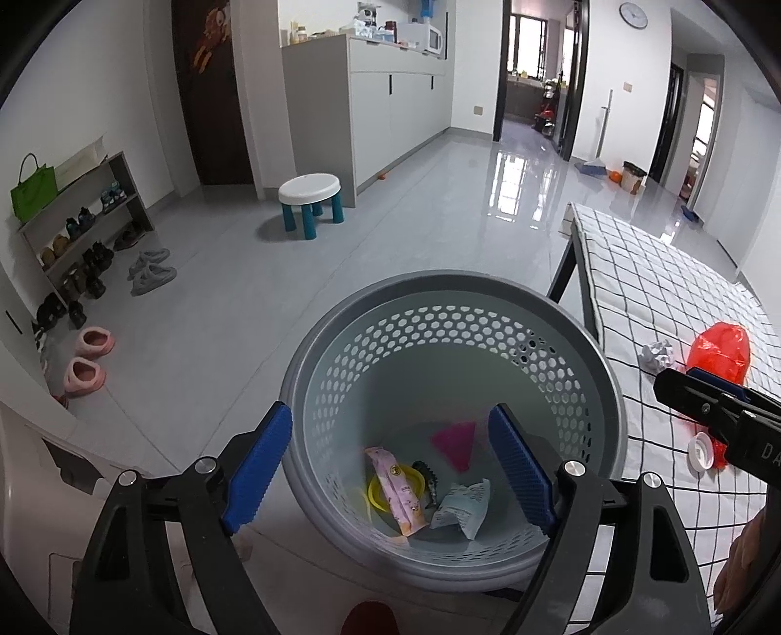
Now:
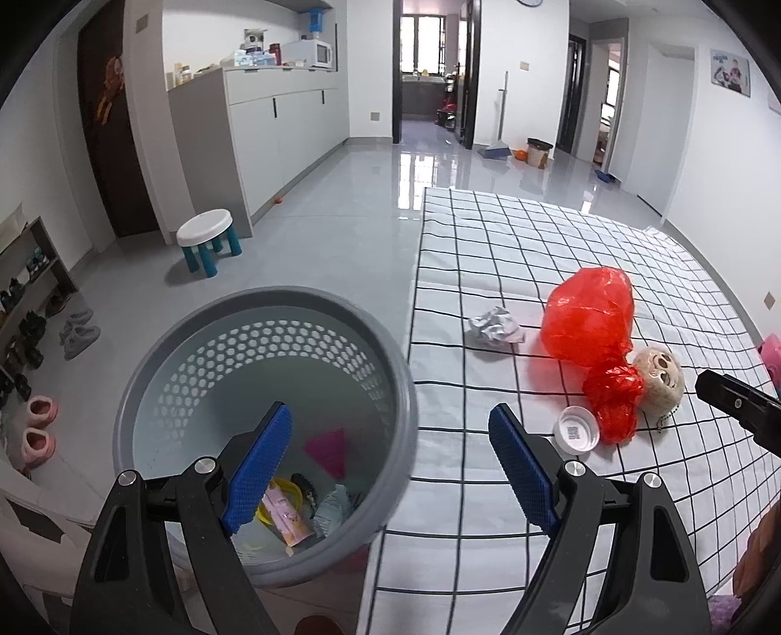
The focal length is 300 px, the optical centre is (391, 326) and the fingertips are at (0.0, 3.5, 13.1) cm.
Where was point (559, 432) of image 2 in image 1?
[693, 452]
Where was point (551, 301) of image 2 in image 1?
[696, 344]
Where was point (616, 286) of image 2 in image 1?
[744, 344]
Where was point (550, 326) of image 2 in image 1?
[696, 364]
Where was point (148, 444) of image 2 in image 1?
[310, 419]
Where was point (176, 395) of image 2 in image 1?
[343, 368]
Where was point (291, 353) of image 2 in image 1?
[468, 342]
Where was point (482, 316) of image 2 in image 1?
[653, 345]
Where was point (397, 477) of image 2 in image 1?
[618, 474]
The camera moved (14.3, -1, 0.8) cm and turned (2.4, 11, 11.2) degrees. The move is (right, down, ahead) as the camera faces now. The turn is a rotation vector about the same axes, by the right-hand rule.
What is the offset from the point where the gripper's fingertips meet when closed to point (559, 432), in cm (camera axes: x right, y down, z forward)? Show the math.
Match in image 1: (693, 452)
Lens distortion: too large to triangulate
Depth: about 19.5 cm
Right of the camera: about 13.0 cm
Down from the camera: about 8.2 cm
Offset = (right, down, depth) - fingertips = (13.0, 8.2, 19.5) - (0.0, 3.5, 13.1) = (13.0, 4.7, 6.4) cm
Between the fingers? no
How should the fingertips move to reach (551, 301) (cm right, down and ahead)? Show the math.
Match in image 1: (696, 344)
Lens distortion: too large to triangulate
Depth: about 23.8 cm
Right of the camera: about 14.1 cm
Down from the camera: about -2.2 cm
Offset = (right, down, depth) - fingertips = (14.1, -2.2, 23.8) - (0.0, 3.5, 13.1) = (14.1, -5.7, 10.7) cm
Between the fingers? no
